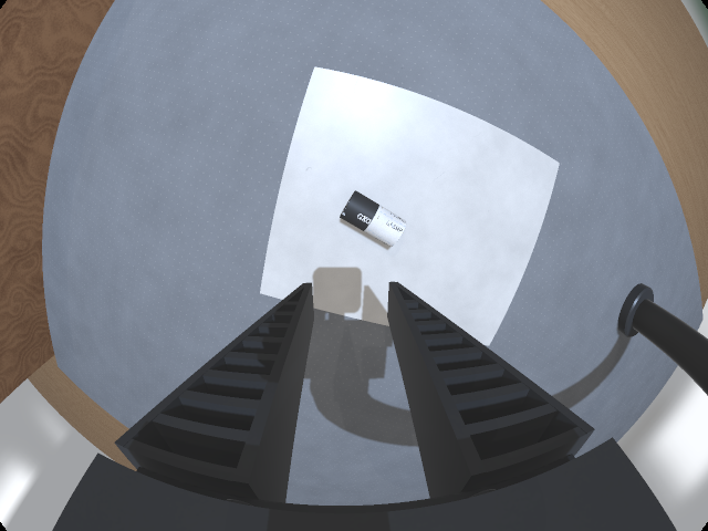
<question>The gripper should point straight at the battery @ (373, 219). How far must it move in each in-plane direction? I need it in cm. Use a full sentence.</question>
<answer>The gripper is lined up with the battery @ (373, 219) once it moves 1.9 centimeters right and 2.1 centimeters up.</answer>
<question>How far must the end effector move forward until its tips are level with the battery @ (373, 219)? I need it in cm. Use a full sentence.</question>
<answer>Moving straight along its axis, the tool tip reaches the level of the battery @ (373, 219) after 9.9 centimeters.</answer>
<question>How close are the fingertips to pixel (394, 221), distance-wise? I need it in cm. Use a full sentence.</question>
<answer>Measured at the fingertips, my distance to pixel (394, 221) is 10.9 centimeters.</answer>
